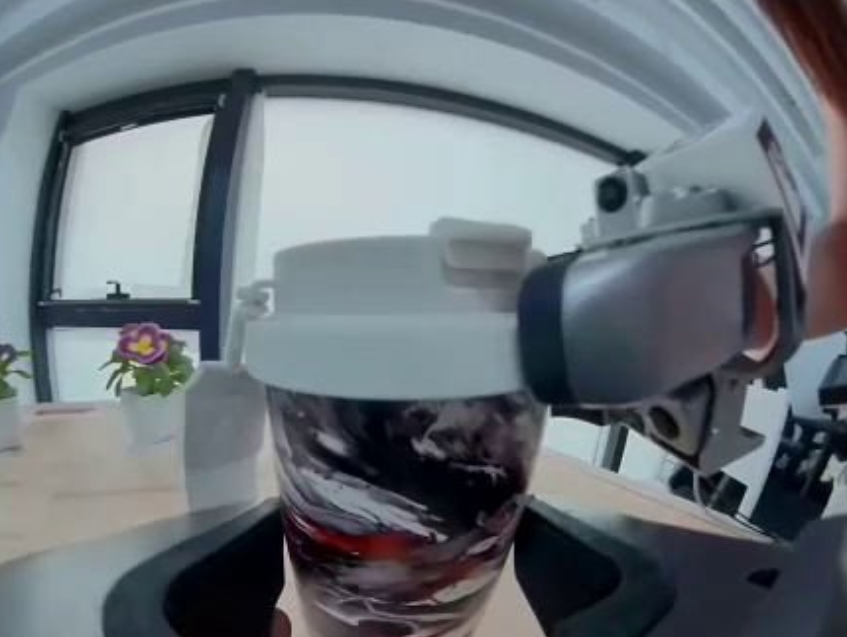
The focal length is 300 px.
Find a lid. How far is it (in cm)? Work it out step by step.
Position in the image: (404, 330)
Opposite edges: (390, 237), (390, 399)
Span in pixels = 399 - 237 = 162 px
Actual span ~ 3.3 cm
Depth = focal length * actual span / span in pixels = 300 * 3.3 / 162 = 6.1 cm
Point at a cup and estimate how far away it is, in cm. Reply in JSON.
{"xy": [400, 497], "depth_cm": 6.5}
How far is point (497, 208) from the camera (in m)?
1.016
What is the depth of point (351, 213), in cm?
96.4
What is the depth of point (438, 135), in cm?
95.0
